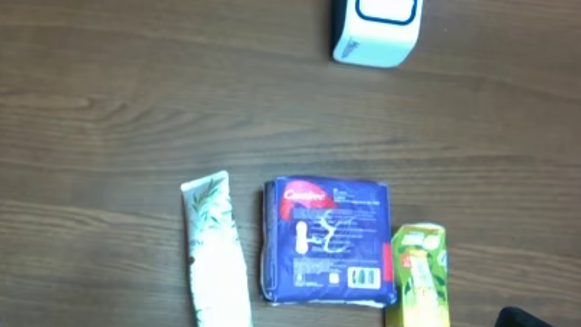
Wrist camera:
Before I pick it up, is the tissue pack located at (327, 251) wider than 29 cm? no
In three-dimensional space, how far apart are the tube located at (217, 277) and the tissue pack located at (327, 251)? around 10.9 cm
